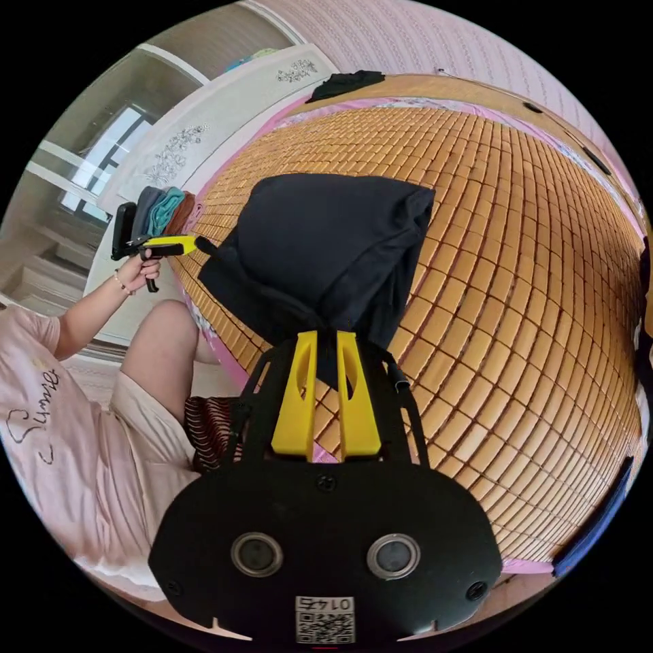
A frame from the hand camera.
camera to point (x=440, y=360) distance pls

0.169 m

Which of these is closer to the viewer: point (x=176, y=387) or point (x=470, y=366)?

point (x=470, y=366)

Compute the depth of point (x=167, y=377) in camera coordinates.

0.336 m

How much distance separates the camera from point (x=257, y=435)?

0.061 m

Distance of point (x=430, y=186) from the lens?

0.220 m

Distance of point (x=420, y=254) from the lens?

0.203 m

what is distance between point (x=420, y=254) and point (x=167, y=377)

0.525 m

